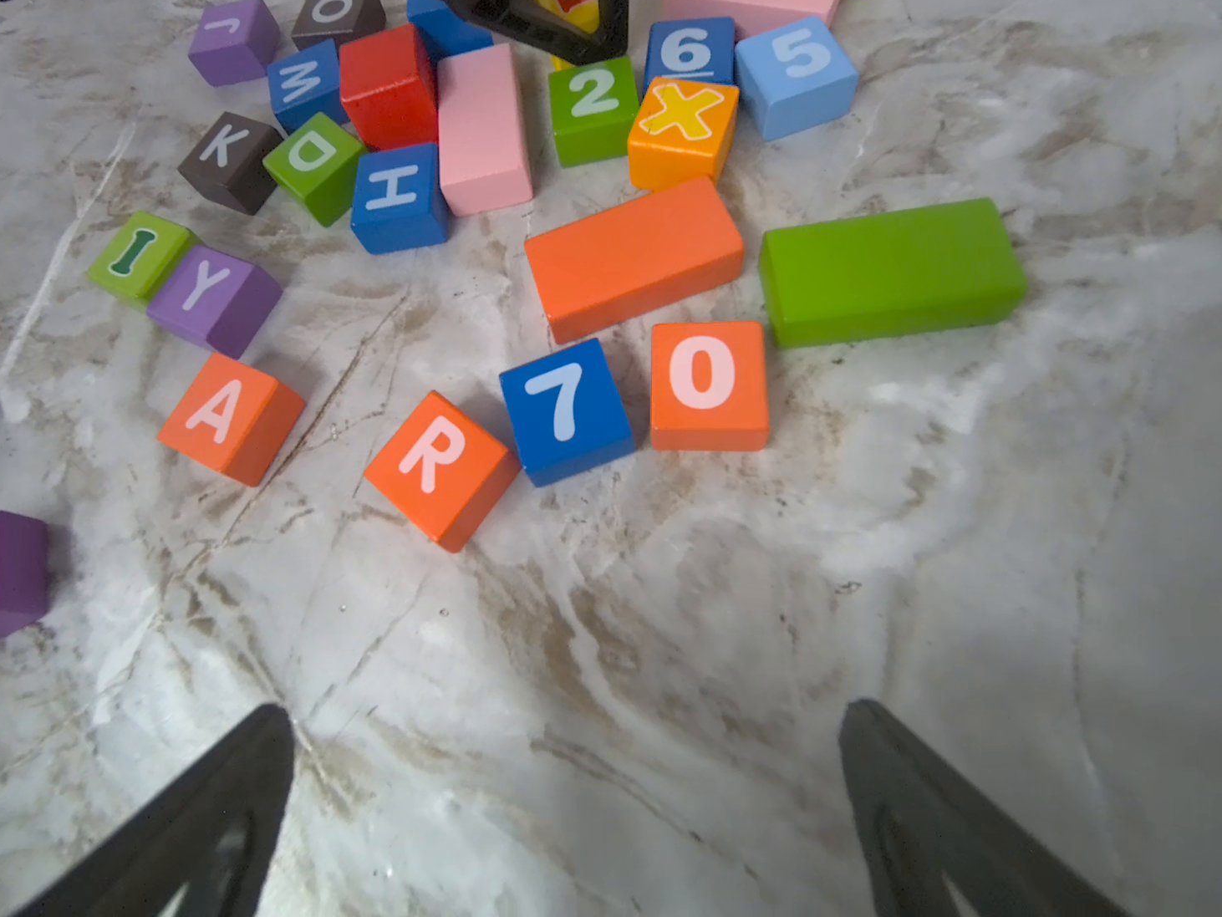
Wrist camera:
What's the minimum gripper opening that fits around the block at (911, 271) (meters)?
0.031 m.
